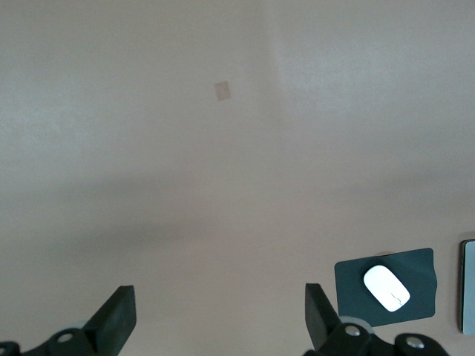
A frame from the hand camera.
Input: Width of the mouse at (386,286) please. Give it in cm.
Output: 5.7 centimetres
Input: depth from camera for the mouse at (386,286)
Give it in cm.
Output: 56.6 centimetres
